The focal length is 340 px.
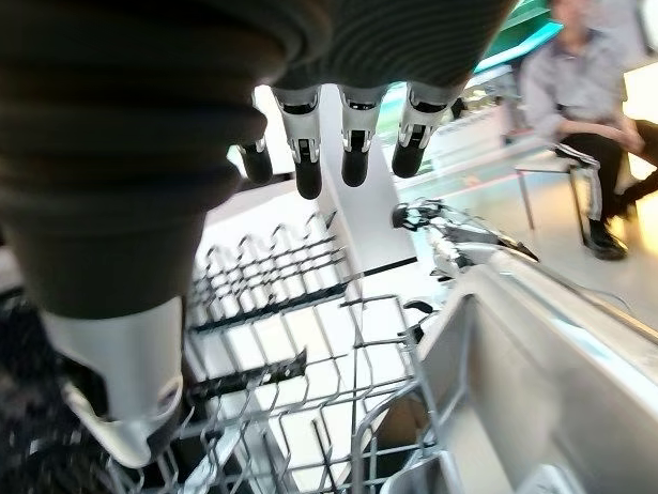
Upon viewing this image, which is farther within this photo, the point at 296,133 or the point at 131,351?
the point at 296,133

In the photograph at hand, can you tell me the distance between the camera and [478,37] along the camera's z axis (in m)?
0.08

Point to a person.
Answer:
[585, 109]

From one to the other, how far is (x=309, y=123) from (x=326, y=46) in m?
0.08

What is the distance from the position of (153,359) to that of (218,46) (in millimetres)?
62

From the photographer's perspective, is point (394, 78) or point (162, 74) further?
point (394, 78)

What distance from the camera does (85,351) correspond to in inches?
2.54

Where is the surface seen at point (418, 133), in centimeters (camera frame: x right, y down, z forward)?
(3.8, -4.9, 15.1)

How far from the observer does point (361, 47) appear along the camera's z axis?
0.245 ft

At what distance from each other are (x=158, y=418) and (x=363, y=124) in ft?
0.44

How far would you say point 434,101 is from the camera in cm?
11.1

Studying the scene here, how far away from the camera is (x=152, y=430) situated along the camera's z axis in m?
0.08

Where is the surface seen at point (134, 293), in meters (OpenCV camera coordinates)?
(-0.037, 0.009, 0.063)

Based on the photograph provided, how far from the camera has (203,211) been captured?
0.06 metres

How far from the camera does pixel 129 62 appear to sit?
4.4cm

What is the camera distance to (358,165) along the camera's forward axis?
0.18 m

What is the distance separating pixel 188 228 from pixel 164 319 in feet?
0.07

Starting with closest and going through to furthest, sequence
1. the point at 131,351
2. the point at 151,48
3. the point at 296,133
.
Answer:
the point at 151,48
the point at 131,351
the point at 296,133
